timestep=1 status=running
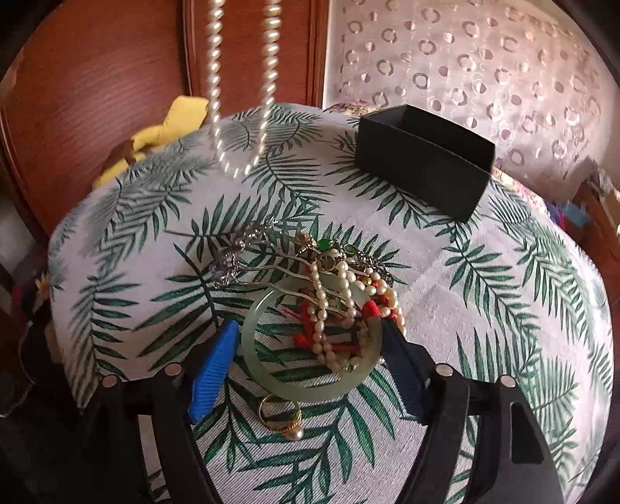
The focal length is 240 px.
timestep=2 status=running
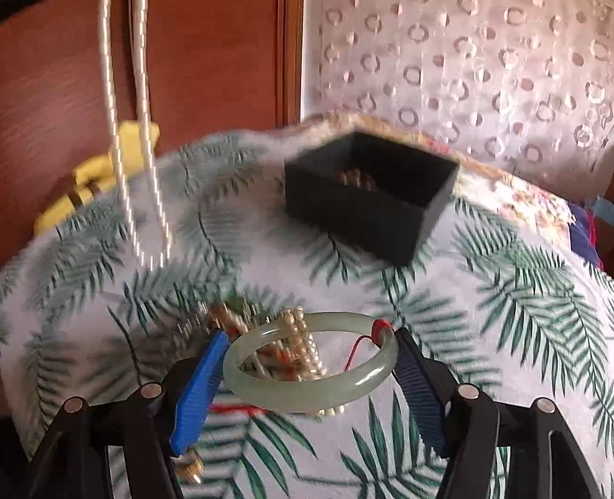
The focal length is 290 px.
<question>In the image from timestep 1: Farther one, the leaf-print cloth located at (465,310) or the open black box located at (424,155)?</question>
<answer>That would be the open black box.</answer>
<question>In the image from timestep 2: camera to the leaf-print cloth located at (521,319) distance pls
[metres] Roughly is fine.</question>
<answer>0.18 meters, roughly.</answer>
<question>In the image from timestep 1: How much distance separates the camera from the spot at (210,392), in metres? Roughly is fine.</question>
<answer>Roughly 0.07 meters.</answer>
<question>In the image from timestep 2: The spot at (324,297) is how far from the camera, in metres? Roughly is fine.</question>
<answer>It's about 0.20 meters away.</answer>
